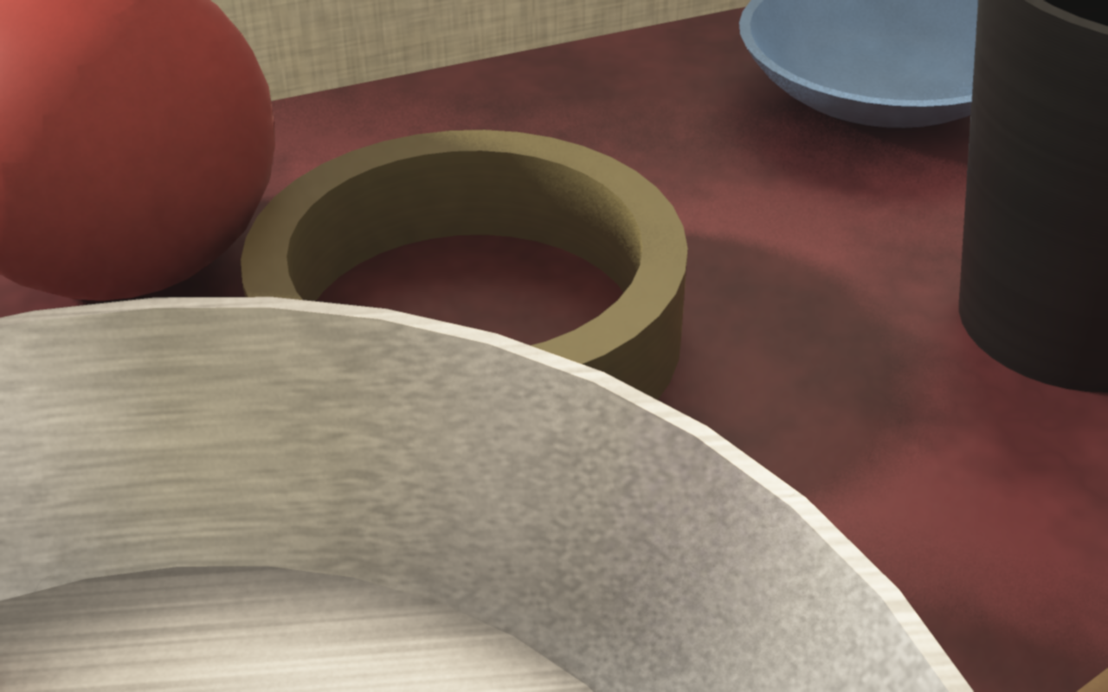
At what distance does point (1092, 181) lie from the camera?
26.2 cm

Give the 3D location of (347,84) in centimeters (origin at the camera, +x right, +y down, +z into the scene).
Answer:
(-9.0, -11.5, 61.2)

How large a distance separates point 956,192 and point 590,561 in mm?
176

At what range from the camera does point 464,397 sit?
0.792ft

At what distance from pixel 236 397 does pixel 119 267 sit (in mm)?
62

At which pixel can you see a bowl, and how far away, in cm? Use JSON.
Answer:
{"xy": [868, 56], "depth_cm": 40.8}

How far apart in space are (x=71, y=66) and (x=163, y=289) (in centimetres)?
5.8

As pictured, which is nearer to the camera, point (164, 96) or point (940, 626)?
point (940, 626)

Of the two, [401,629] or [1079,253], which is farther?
[1079,253]

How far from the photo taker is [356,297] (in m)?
0.33

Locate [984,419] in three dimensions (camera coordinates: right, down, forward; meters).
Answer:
(0.090, 0.015, 0.291)

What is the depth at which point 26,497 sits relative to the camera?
0.25 m

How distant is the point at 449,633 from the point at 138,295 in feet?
0.40

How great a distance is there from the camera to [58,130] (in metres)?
0.28

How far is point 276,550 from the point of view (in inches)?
9.98

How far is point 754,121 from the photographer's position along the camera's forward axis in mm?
387

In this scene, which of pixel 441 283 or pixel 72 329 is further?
pixel 441 283

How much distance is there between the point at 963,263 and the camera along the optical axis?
30.9cm
